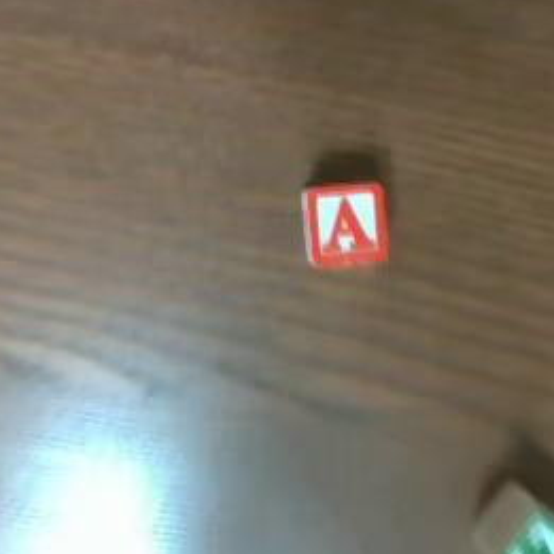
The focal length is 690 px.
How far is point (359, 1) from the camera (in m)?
0.292
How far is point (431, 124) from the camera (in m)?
0.297
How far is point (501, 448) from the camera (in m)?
0.306
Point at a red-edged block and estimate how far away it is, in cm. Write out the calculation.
Pixel: (342, 206)
Opposite edges: (304, 228), (385, 222)
Apparent size = sqrt((385 - 304)^2 + (228 - 222)^2) = 81 px
Physical size: about 3.1 cm
Depth = focal length * physical size / apparent size = 690 * 3.1 / 81 = 26.4 cm
